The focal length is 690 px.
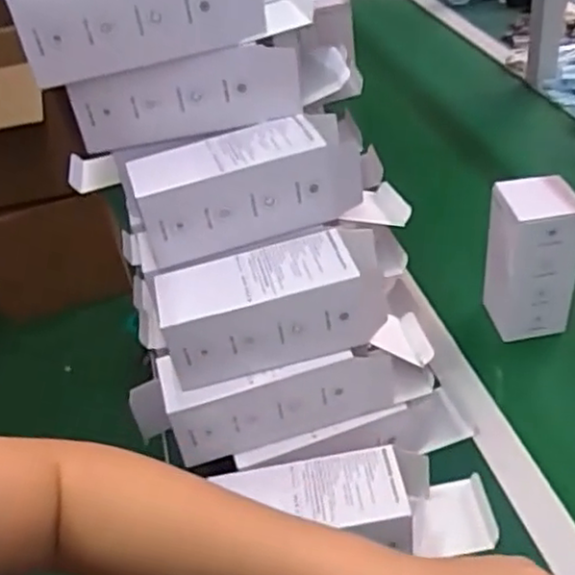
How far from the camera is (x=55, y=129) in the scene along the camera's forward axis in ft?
5.620

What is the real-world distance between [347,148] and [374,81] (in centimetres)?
98.5

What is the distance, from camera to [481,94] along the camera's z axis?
136.7 cm

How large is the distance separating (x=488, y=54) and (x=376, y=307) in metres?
1.018

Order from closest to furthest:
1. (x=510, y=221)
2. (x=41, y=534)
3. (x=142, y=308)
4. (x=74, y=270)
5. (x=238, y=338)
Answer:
(x=41, y=534) < (x=238, y=338) < (x=510, y=221) < (x=142, y=308) < (x=74, y=270)

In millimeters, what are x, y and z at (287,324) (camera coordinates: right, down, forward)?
(0, 30, 557)

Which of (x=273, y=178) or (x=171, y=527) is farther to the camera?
(x=273, y=178)

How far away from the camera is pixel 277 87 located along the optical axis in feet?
1.987

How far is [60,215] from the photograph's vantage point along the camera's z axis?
191.7cm

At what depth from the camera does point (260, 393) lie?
0.584 metres

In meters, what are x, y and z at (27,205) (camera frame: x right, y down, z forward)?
(-0.710, -0.223, 1.917)

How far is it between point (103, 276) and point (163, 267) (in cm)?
145.7

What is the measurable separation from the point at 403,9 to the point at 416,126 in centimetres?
56.4

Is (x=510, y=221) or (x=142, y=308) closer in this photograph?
(x=510, y=221)

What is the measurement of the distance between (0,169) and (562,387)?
154.4 centimetres

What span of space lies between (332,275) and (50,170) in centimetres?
143.4

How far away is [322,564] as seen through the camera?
13.00 inches

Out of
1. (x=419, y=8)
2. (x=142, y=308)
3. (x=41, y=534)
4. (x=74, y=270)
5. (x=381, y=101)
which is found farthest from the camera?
(x=74, y=270)

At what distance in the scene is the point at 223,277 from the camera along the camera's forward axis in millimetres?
583

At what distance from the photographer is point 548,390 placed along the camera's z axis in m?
0.858

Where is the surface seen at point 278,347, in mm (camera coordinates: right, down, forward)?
(-8, 50, 569)

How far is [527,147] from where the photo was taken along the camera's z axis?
116.3cm

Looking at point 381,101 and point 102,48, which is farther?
point 381,101
